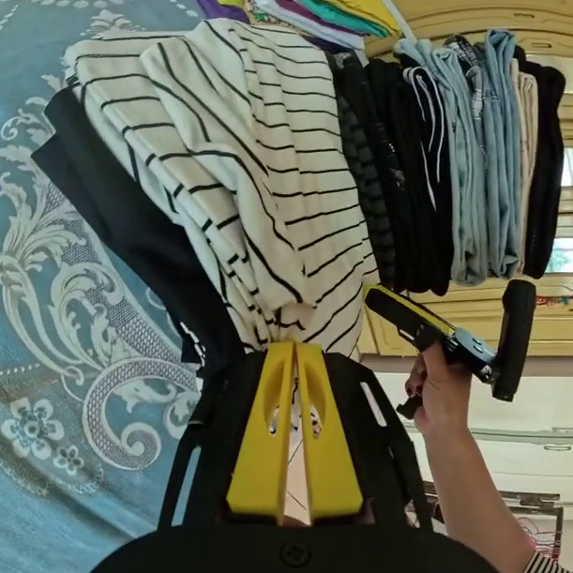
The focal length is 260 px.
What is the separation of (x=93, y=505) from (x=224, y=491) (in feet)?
0.507

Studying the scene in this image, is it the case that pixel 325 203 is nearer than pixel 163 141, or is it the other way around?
pixel 163 141

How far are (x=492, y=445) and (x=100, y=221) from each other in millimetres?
2360

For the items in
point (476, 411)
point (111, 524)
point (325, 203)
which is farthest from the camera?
point (476, 411)

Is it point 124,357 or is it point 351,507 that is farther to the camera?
point 124,357

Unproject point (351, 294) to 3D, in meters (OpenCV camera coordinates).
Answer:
(0.074, 0.007, 0.300)

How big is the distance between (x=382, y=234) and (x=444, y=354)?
239 millimetres

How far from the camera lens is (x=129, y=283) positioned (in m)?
0.177

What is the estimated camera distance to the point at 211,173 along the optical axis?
0.163m

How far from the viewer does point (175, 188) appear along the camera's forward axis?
0.471ft

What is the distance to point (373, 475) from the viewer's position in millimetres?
56

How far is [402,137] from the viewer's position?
347 millimetres

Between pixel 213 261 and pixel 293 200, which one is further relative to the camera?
pixel 293 200

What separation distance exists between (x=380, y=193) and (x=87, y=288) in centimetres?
39.9

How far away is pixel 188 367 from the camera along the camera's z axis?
197 mm

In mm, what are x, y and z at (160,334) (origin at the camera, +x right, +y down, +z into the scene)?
(-97, 33, 187)

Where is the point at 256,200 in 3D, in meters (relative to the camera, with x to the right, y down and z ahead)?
(-0.019, -0.056, 0.169)

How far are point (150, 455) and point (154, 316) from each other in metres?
0.105

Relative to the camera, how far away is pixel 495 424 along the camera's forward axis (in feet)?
4.265

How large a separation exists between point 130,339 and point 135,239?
70 millimetres

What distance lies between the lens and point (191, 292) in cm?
16.8

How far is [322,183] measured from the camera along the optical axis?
1.007ft

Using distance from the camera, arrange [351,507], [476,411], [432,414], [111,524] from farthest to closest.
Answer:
1. [476,411]
2. [432,414]
3. [111,524]
4. [351,507]
